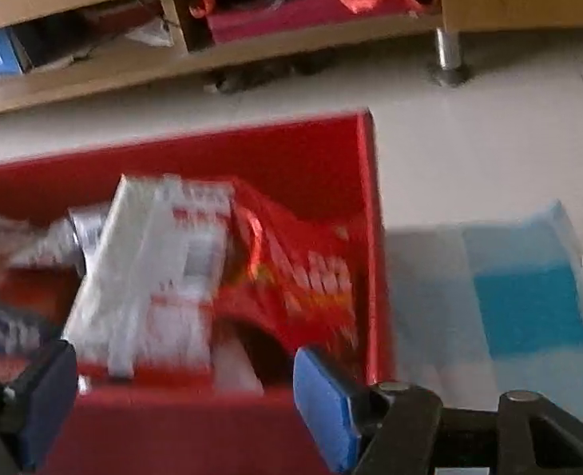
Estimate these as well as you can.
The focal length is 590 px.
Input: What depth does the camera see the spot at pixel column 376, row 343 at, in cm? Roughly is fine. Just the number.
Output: 18
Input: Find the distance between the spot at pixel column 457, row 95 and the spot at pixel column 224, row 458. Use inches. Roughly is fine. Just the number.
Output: 31
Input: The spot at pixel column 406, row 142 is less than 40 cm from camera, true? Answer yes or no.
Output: No
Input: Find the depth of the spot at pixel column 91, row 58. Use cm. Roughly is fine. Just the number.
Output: 98
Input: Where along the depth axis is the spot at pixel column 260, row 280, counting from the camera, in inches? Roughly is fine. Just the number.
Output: 10
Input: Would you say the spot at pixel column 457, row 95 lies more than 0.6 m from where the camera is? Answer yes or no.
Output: Yes
